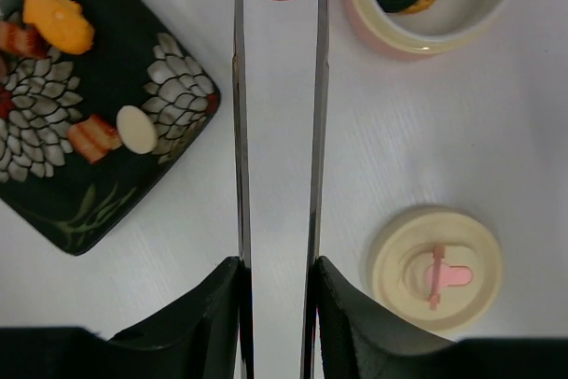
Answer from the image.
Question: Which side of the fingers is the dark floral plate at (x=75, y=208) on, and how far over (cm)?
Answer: Around 17.1 centimetres left.

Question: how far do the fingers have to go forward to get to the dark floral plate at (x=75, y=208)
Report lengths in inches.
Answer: 4.8 inches or so.

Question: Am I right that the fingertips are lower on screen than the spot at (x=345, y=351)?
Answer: No.

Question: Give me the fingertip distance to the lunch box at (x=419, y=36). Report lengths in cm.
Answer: The gap is 19.4 centimetres.

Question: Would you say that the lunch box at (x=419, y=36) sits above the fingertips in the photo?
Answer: Yes.

